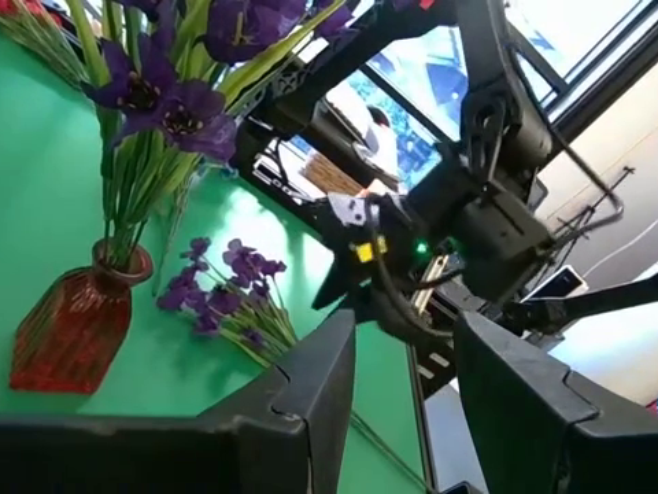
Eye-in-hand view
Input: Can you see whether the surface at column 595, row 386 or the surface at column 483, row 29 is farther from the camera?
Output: The surface at column 483, row 29
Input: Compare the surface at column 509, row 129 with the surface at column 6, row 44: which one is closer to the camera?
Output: The surface at column 509, row 129
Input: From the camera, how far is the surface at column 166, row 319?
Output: 16.2 inches
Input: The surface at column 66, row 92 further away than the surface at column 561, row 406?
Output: Yes
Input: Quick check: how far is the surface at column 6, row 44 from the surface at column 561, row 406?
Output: 27.2 inches
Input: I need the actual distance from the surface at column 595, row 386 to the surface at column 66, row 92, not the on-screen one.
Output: 25.4 inches
